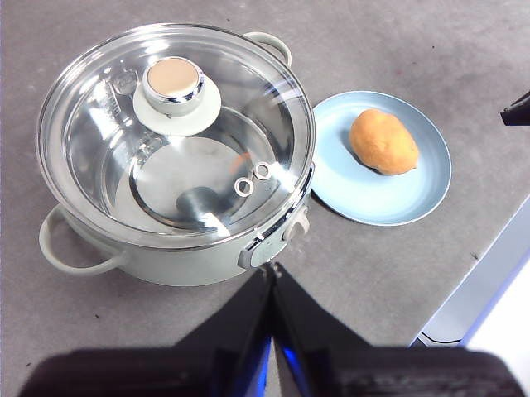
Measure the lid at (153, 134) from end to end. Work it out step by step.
True size ≈ 24.3 cm
Edges: (39, 127), (313, 145)
Size in pixels = √((313 - 39)² + (145 - 127)²) = 275 px
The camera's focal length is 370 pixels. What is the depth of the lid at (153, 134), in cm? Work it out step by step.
Depth = focal length · true size / size in pixels = 370 · 24.3 / 275 = 32.7 cm
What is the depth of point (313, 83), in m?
0.56
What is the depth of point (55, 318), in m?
0.39
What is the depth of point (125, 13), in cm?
58.5
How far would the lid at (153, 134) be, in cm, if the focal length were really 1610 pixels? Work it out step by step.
Depth = focal length · true size / size in pixels = 1610 · 24.3 / 275 = 142.3 cm
